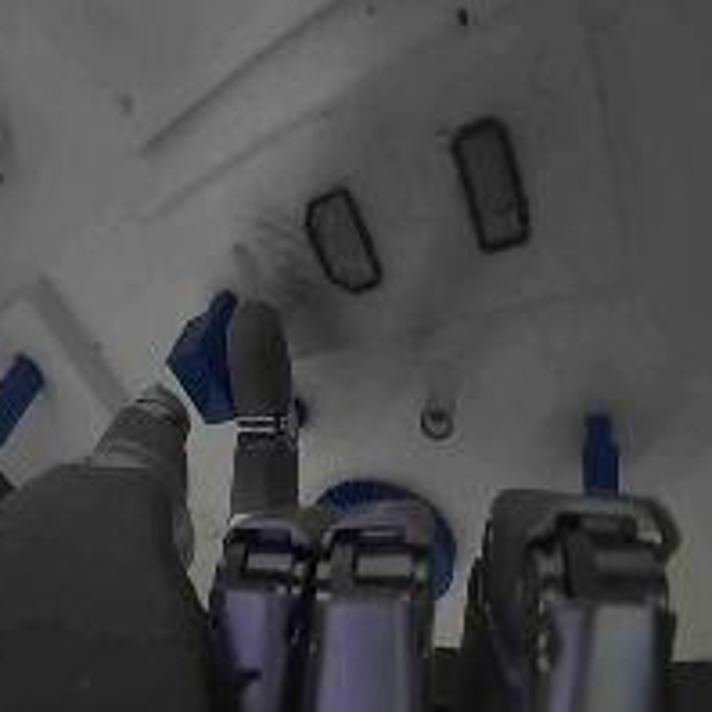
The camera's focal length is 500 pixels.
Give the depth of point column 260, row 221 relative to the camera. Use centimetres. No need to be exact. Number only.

13

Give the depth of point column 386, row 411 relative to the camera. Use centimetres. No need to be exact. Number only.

17

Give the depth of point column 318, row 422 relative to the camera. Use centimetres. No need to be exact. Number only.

18

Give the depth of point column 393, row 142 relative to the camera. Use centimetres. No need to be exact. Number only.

11

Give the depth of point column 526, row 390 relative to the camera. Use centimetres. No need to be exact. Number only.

15

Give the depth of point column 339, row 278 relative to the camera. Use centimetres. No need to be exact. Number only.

13

